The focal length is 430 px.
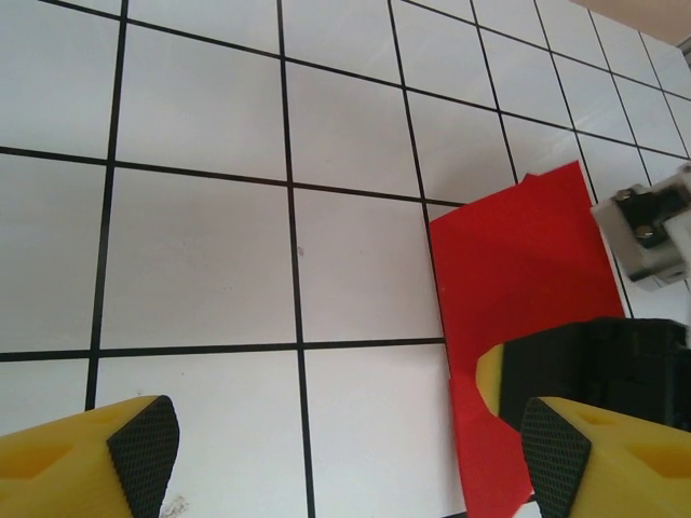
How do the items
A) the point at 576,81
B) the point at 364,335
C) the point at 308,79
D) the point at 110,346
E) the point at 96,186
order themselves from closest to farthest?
the point at 110,346 < the point at 96,186 < the point at 364,335 < the point at 308,79 < the point at 576,81

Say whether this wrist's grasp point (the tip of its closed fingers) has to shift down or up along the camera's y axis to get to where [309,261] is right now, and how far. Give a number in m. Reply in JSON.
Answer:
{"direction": "up", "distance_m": 0.034}

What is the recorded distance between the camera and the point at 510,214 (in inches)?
9.64

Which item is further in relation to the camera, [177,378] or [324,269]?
[324,269]

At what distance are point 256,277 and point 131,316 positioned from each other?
66 millimetres

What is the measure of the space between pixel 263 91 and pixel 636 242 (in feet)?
0.754

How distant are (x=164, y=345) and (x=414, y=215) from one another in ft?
0.592

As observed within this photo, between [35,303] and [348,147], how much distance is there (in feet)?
0.663

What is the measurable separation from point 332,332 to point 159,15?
8.91 inches

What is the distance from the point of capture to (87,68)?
0.778ft

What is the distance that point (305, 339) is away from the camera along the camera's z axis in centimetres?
23.8

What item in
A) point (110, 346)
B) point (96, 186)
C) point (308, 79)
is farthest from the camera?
point (308, 79)

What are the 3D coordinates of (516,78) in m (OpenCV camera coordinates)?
(0.167, -0.177, 0.408)

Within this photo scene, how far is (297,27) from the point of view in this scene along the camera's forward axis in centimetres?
31.3

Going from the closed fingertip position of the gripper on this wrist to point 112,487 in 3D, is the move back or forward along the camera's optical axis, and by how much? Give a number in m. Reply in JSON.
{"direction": "back", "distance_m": 0.023}

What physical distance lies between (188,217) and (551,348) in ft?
0.630

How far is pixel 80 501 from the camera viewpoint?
2.48 inches

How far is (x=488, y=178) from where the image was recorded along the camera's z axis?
345mm

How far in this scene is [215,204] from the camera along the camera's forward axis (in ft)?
0.794

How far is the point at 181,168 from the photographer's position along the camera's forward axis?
24.1 centimetres

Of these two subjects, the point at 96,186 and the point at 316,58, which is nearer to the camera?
the point at 96,186

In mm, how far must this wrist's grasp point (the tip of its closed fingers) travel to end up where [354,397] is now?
151

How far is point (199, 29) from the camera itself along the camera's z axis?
0.906 ft

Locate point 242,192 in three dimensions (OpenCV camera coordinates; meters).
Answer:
(-0.060, -0.041, 0.252)

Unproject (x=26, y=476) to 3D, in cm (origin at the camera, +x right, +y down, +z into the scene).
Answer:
(-4.8, 3.2, 6.3)

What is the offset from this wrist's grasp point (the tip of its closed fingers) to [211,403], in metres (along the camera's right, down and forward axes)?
(-0.066, 0.035, 0.114)
